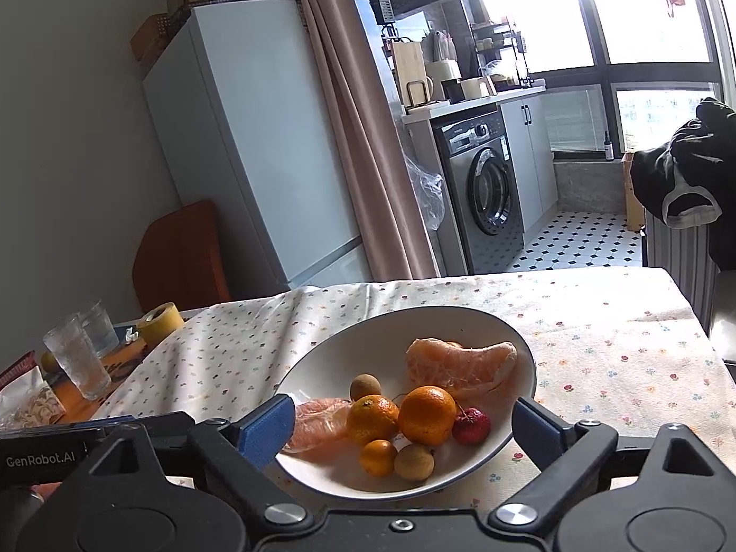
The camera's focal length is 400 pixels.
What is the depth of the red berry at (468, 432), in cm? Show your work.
True size ≈ 2.6 cm
Edges: (461, 444), (482, 411)
Size in pixels = √((482 − 461)² + (444 − 411)²) = 39 px
Depth = focal length × true size / size in pixels = 400 × 2.6 / 39 = 26.7 cm
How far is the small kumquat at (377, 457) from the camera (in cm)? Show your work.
True size ≈ 2.3 cm
Edges: (359, 454), (394, 461)
Size in pixels = √((394 − 359)² + (461 − 454)²) = 36 px
Depth = focal length × true size / size in pixels = 400 × 2.3 / 36 = 25.6 cm
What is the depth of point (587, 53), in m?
1.965
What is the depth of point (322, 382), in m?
0.337
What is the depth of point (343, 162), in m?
1.183
